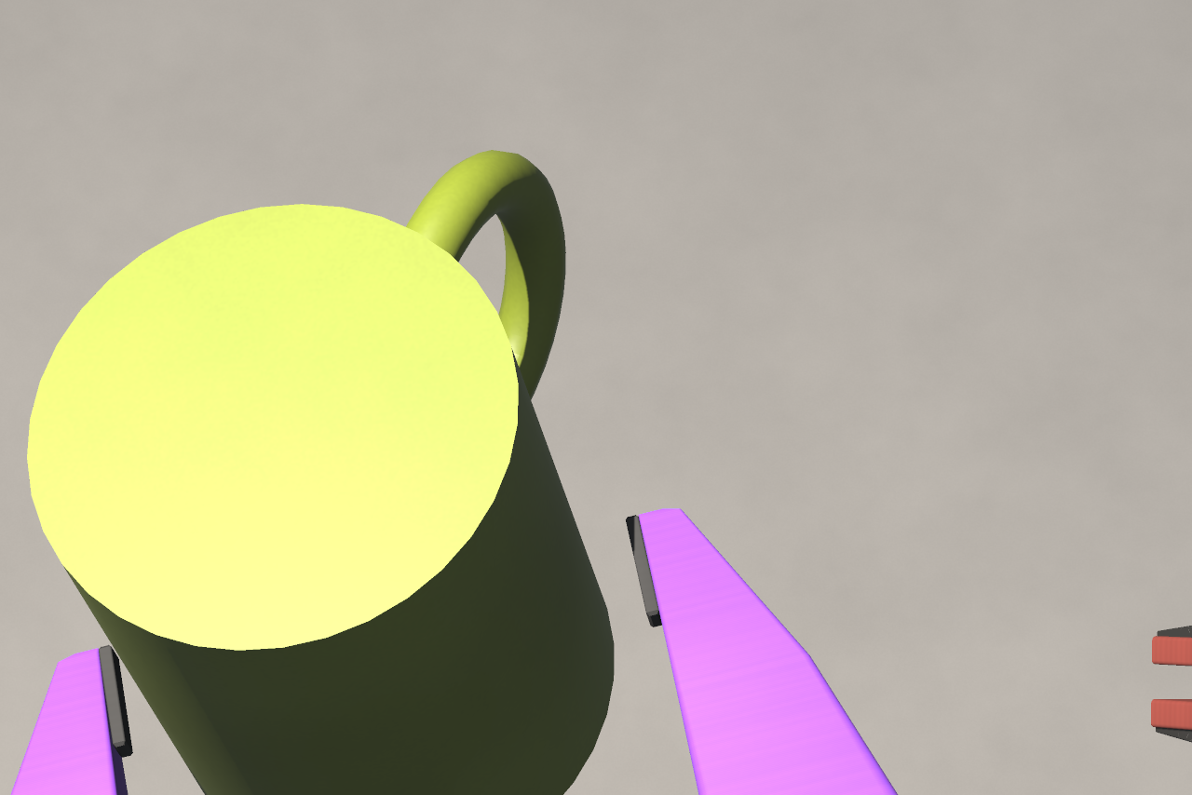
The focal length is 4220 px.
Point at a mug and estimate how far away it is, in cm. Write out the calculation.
Pixel: (334, 498)
Endpoints: (43, 530), (555, 468)
Apparent span = √((555 - 43)² + (530 - 468)²) = 516 px
Real span ≈ 7.8 cm
Distance = focal length · real span / apparent span = 4220 · 7.8 / 516 = 63.8 cm
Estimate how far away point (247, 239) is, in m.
0.634
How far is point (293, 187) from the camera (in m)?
1.955
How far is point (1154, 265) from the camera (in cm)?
193.4
